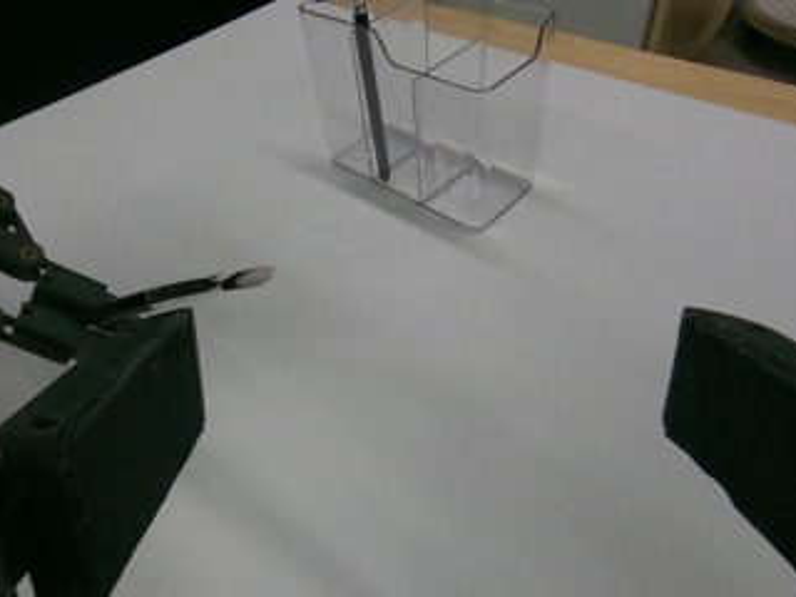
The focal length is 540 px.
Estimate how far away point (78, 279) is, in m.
0.21
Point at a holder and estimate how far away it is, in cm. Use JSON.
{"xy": [431, 78], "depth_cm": 25.7}
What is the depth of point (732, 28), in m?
1.71
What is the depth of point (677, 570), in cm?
18.4
